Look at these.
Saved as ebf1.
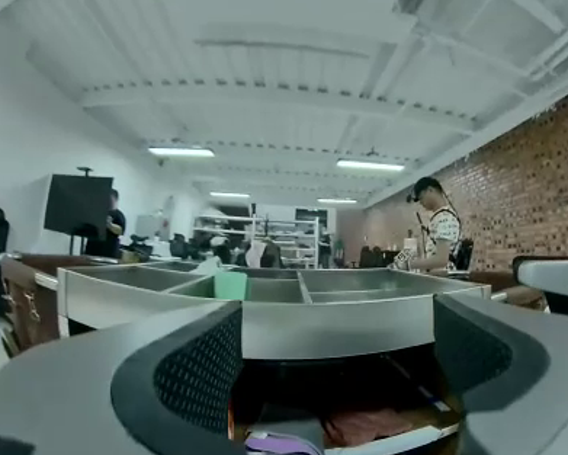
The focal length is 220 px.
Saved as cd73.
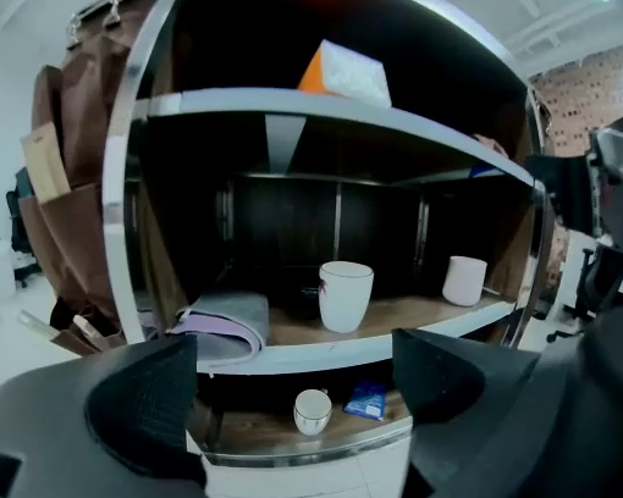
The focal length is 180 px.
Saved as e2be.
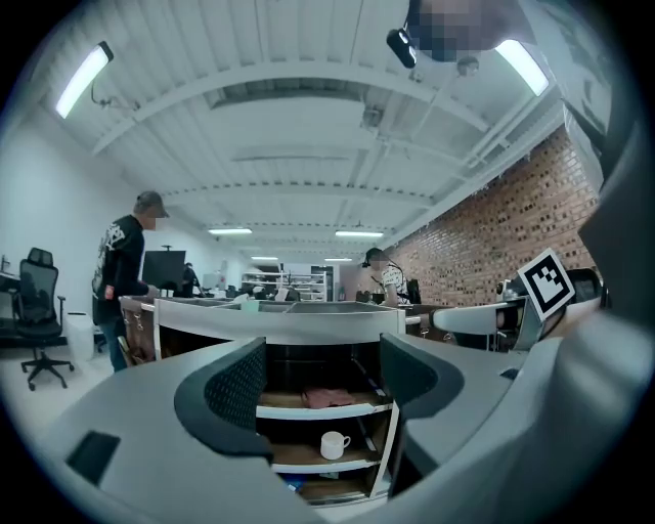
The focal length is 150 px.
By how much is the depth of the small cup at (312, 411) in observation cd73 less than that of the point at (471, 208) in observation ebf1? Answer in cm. 208 cm
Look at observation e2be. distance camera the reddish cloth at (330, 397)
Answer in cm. Around 38 cm
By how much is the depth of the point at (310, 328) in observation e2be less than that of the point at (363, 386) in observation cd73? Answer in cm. 7 cm
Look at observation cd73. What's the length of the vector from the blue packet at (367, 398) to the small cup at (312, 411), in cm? Around 19 cm
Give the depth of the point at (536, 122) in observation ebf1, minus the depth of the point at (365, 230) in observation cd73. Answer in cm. 52 cm
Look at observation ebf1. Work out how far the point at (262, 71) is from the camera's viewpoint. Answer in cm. Around 208 cm
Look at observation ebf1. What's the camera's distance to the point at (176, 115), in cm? Around 315 cm
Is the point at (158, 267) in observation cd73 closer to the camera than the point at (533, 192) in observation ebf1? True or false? True
